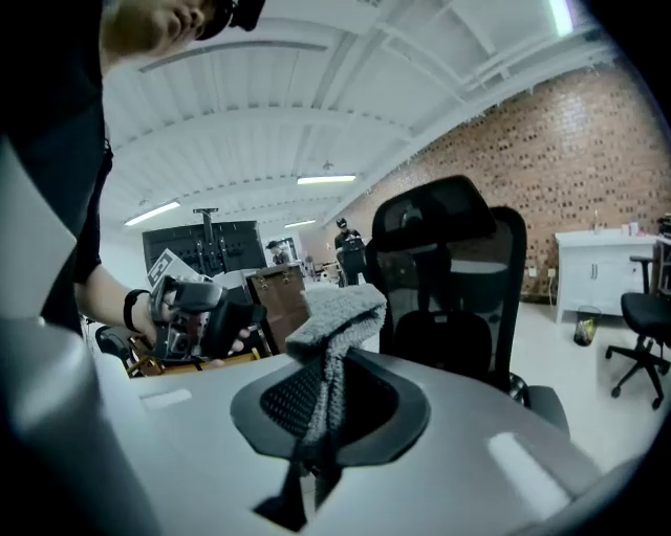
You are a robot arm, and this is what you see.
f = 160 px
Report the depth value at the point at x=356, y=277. 228.2 centimeters
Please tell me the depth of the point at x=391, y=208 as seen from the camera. 46.8 centimeters
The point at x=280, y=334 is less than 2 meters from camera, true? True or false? true
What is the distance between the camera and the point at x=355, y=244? 225.8 centimeters
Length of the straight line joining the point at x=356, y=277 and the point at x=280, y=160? 245.2 centimeters
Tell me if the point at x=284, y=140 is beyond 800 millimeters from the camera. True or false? true
